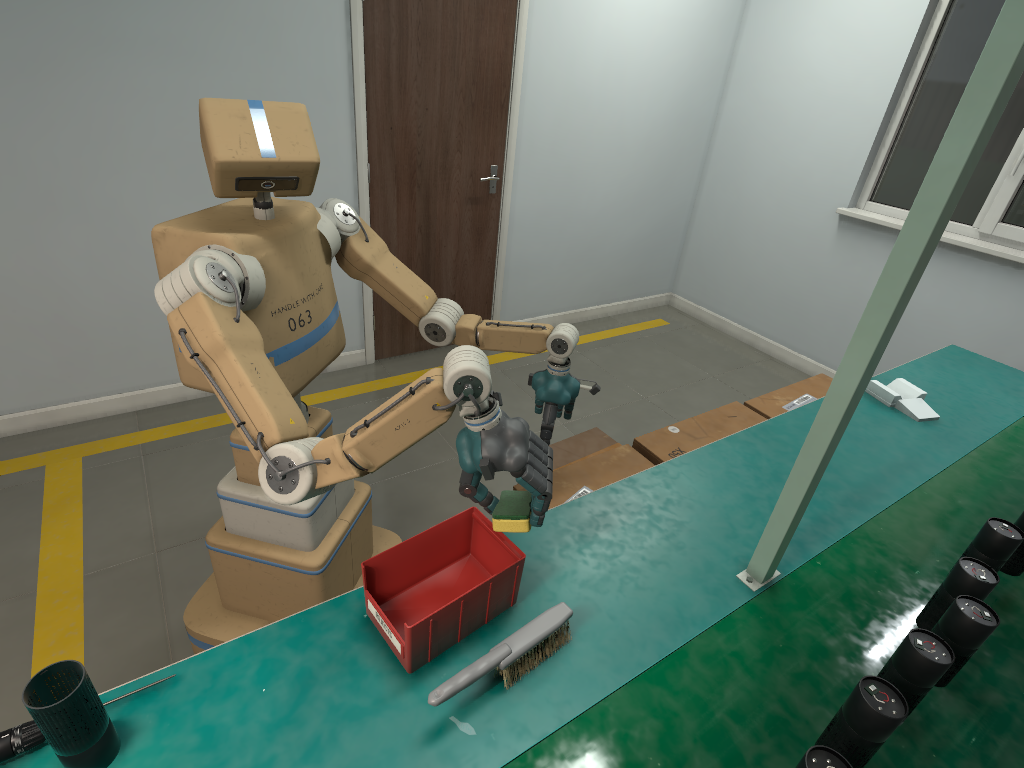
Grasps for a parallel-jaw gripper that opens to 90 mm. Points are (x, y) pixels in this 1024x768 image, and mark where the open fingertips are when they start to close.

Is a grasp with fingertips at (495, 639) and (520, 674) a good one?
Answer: Yes

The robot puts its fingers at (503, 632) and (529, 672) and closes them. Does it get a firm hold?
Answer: Yes

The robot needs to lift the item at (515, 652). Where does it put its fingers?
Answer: [[512, 630], [517, 675]]

